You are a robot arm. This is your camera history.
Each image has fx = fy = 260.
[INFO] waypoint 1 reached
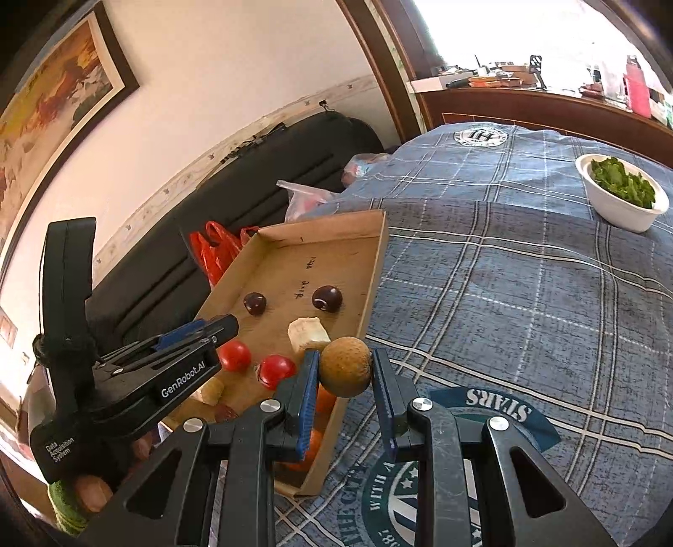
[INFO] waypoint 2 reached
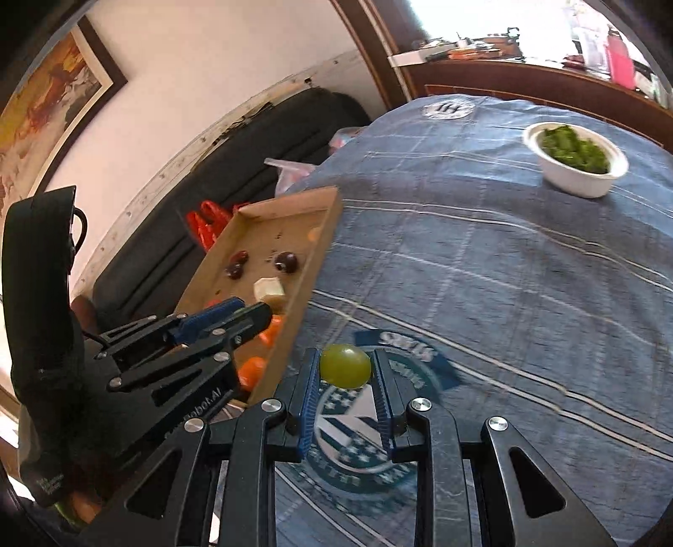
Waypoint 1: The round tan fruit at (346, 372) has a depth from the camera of four inches.
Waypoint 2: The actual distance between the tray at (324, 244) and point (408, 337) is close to six inches.
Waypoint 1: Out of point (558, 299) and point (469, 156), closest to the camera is point (558, 299).
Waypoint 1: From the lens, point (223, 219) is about forty inches away.
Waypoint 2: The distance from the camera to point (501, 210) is nine inches.
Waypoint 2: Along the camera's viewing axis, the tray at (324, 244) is twelve inches out.
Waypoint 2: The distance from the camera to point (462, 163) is twelve inches.
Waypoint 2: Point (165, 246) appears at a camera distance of forty-one inches.
